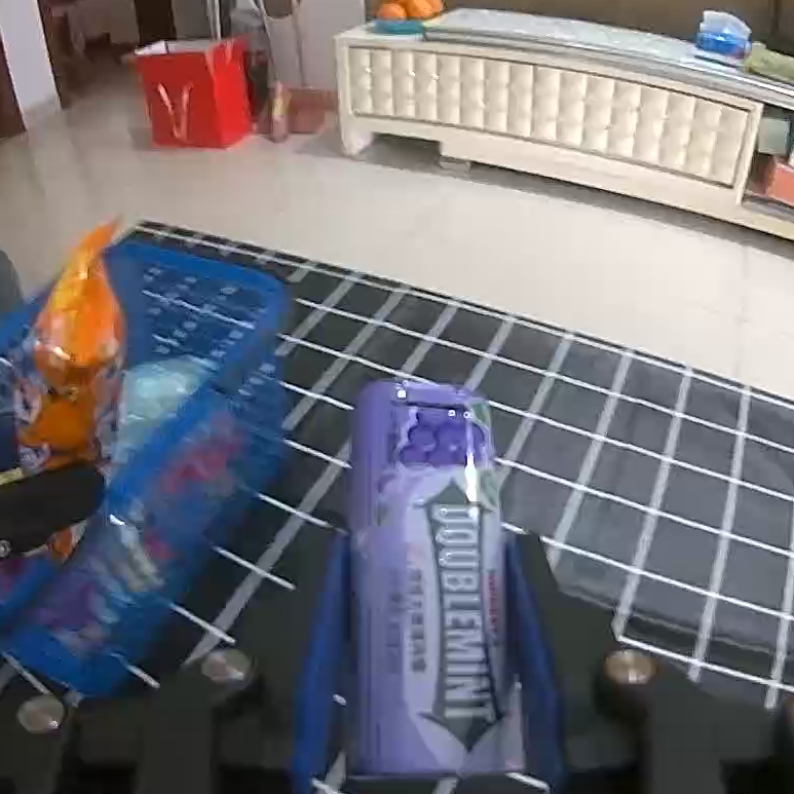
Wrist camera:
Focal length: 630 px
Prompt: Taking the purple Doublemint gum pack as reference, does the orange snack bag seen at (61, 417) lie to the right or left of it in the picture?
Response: Left

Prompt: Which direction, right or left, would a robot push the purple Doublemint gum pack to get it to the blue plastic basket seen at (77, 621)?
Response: Left

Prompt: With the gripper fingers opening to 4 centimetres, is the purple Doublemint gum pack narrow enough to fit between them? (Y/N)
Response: Y

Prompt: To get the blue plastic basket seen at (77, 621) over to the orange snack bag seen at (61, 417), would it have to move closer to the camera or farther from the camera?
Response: Closer

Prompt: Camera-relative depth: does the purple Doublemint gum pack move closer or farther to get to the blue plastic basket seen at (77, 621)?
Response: Farther

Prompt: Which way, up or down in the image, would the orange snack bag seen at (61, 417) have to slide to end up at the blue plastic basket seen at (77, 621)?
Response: Down

